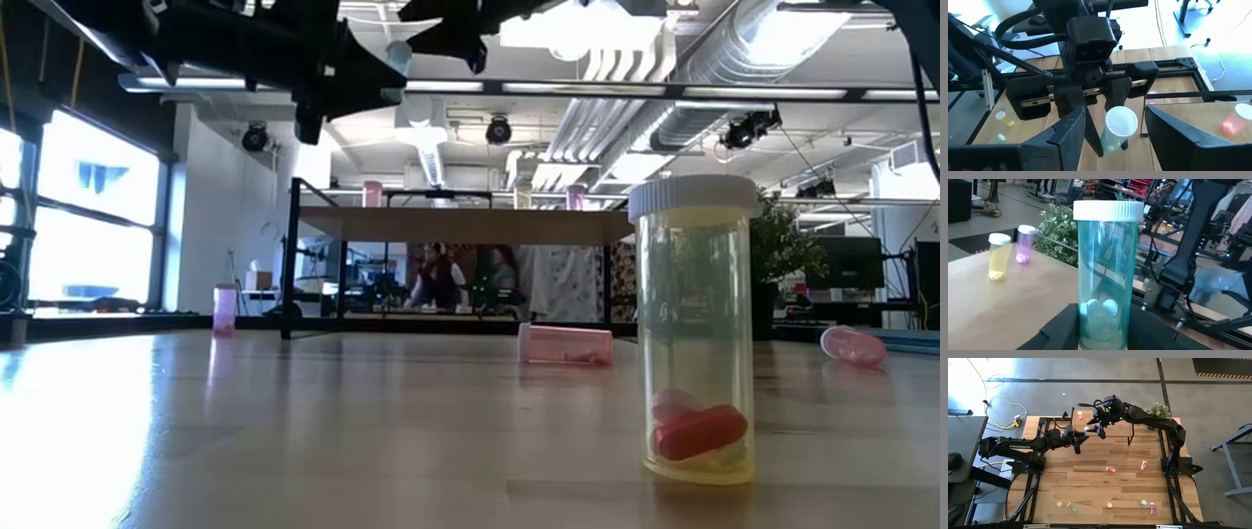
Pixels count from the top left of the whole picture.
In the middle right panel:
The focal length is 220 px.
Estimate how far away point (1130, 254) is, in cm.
8.6
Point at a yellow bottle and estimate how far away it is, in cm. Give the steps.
Location: (998, 255)
Edges: (999, 233), (999, 280)
Apparent size = 280 − 233 = 47 px
True size ≈ 6.5 cm
Depth = focal length × true size ÷ apparent size = 220 × 6.5 ÷ 47 = 30.4 cm
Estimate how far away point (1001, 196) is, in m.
4.983
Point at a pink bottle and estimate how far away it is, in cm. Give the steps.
Location: (1025, 244)
Edges: (1019, 262), (1028, 225)
Apparent size = √((1028 − 1019)² + (262 − 225)²) = 38 px
True size ≈ 6.5 cm
Depth = focal length × true size ÷ apparent size = 220 × 6.5 ÷ 38 = 37.6 cm
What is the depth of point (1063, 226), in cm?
53.0
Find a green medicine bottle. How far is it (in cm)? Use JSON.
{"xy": [1104, 275], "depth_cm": 8.5}
